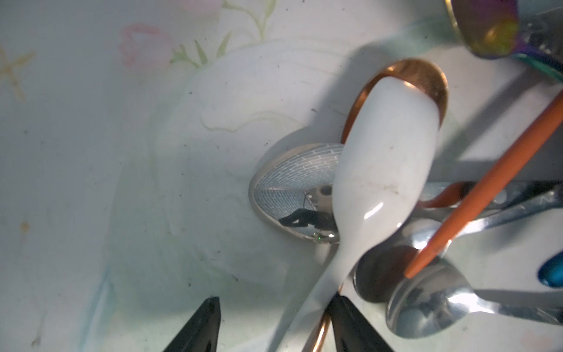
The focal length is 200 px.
* **move to the copper spoon @ <427, 72> in tool frame:** right: 62 mm / up: 90 mm / forward: 30 mm
